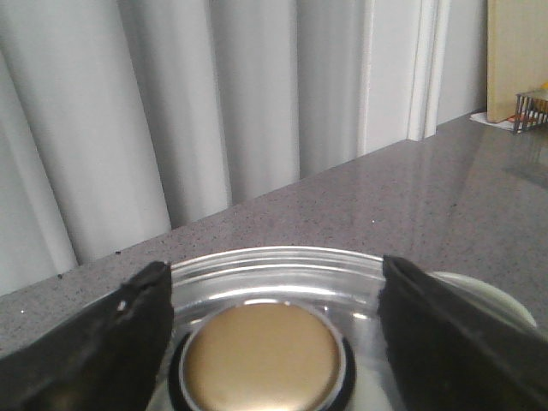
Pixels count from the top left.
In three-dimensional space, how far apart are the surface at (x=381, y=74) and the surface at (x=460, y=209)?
282 mm
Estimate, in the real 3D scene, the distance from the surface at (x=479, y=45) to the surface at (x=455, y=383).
961 mm
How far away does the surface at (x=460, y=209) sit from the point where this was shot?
561 mm
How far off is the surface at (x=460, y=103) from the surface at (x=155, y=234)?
715 mm
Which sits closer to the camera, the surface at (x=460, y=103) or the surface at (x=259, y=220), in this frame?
the surface at (x=259, y=220)
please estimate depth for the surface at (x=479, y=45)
885 mm
